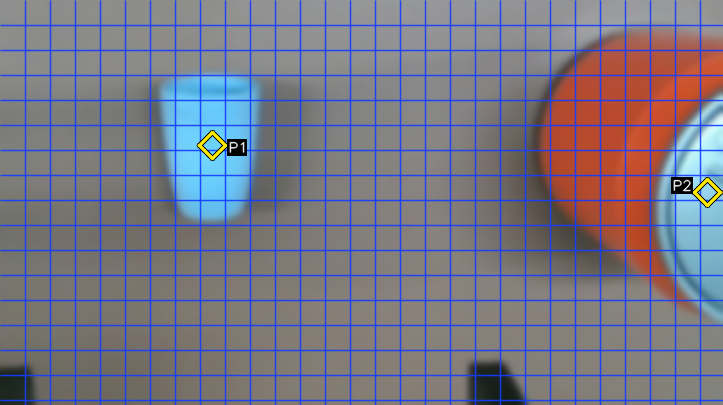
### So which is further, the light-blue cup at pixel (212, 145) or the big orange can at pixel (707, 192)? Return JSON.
{"value": "light-blue cup"}

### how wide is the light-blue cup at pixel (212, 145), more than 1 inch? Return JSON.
{"value": true}

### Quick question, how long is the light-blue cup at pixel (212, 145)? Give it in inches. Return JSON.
{"value_in": 4.7}

